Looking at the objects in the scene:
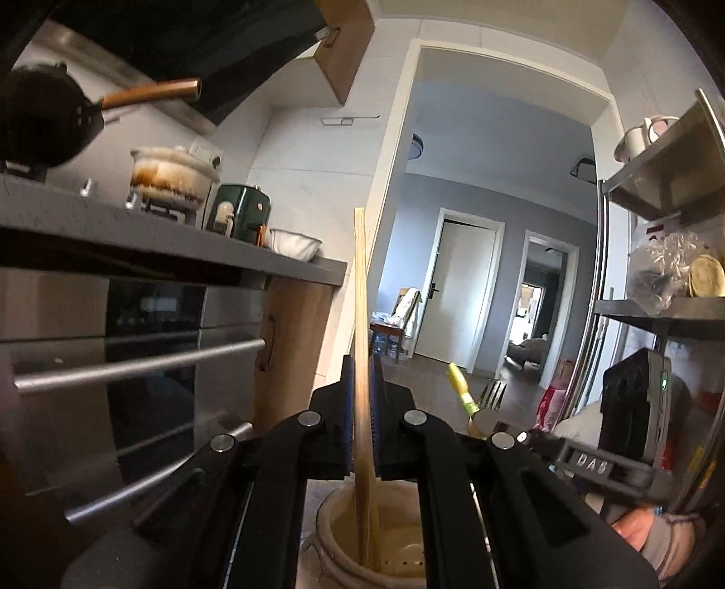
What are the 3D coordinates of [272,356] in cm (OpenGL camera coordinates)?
(-22.8, -15.5, -69.7)

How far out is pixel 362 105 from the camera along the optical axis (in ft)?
3.350

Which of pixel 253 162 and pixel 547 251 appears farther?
pixel 547 251

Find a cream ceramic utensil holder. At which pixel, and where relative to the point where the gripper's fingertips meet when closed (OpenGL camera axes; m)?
(335, 512), offset (-0.012, -0.076, 0.018)

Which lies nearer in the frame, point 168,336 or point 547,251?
point 168,336

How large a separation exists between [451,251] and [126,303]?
3757 mm

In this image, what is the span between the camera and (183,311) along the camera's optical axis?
381 millimetres

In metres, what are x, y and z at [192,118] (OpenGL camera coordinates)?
(-0.581, 0.623, -0.695)

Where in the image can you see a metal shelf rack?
[656, 308]

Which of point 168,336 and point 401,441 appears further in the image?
point 168,336

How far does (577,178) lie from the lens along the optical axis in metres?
2.205

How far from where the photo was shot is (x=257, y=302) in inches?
22.78

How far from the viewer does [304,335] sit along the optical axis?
872 millimetres

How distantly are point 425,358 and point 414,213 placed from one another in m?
1.962

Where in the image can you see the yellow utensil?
(460, 389)

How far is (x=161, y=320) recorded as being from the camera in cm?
33.7

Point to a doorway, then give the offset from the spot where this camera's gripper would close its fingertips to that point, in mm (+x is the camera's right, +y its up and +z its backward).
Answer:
(493, 226), offset (1818, 997, -3243)

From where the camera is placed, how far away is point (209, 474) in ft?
0.179

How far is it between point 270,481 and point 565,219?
172.13 inches

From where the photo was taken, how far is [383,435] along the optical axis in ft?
0.251

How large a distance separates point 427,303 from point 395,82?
3.020 m
